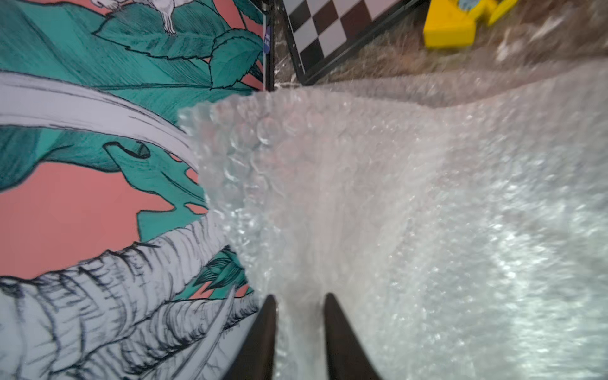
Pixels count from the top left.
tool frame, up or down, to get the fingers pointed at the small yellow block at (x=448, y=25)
Shift up.
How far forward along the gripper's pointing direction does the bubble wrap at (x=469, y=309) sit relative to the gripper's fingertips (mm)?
Still 64 mm.
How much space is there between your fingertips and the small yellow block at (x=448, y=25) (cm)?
I estimate 26.2 cm.
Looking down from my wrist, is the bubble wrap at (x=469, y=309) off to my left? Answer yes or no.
no
